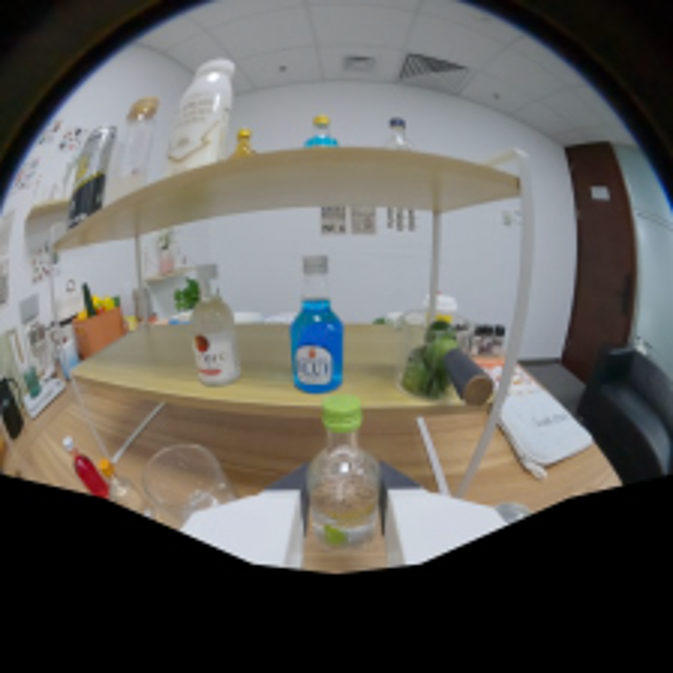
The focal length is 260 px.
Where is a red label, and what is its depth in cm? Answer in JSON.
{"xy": [202, 344], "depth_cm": 18.4}
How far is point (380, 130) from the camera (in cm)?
153.7
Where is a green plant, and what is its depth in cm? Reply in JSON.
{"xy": [431, 368], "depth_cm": 17.4}
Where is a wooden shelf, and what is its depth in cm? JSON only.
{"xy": [271, 371], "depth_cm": 22.9}
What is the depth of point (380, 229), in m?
1.822
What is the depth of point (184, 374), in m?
0.219
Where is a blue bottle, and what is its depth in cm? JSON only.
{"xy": [316, 347], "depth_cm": 18.0}
